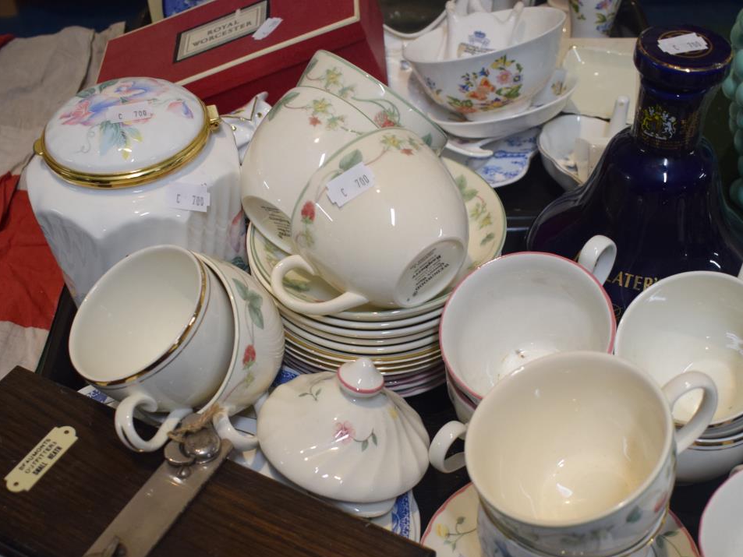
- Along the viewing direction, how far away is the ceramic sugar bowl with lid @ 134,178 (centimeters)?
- 70 cm
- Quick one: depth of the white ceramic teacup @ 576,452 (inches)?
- 25 in
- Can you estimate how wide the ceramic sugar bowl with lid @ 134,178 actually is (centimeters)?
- 13 cm
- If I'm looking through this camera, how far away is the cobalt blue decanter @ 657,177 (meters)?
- 0.68 m
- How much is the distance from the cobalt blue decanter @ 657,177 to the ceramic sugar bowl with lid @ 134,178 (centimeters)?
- 32 cm
